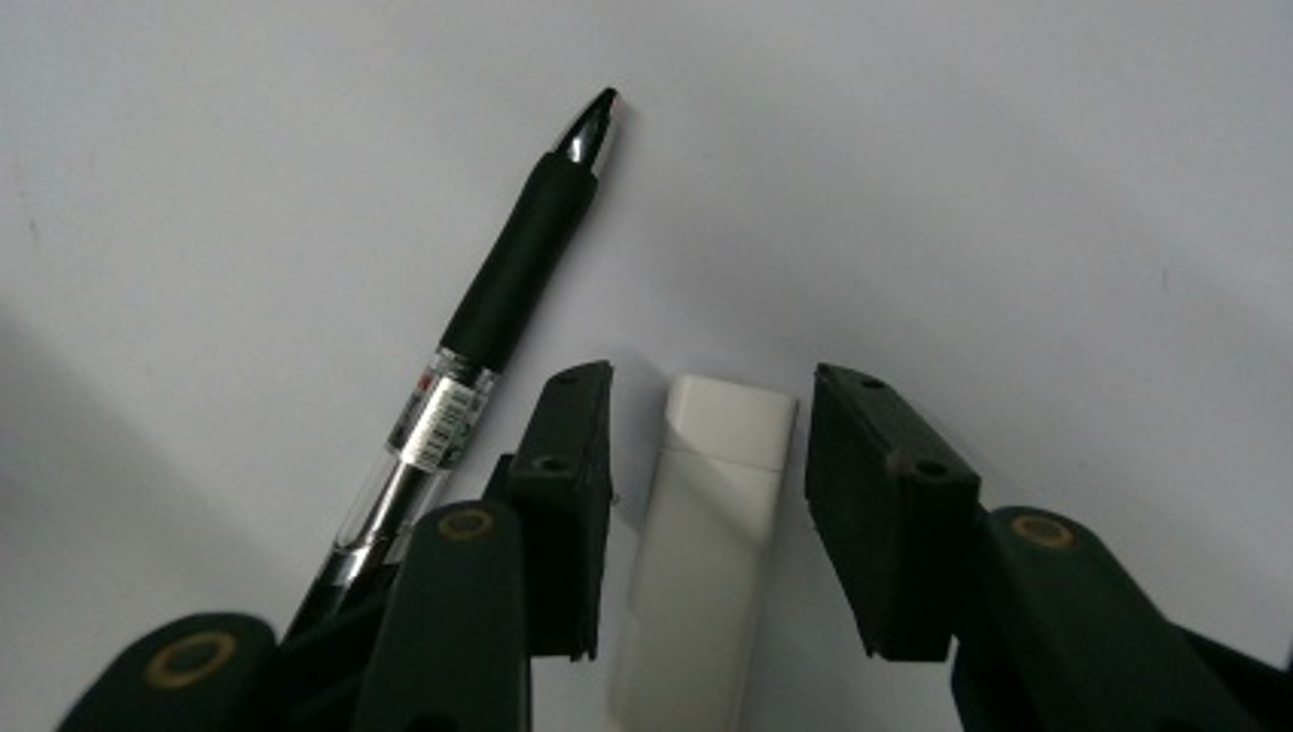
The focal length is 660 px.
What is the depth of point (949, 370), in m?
0.12
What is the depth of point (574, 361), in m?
0.12
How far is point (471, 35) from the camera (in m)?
0.13
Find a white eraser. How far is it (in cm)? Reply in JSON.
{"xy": [702, 535], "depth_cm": 9.5}
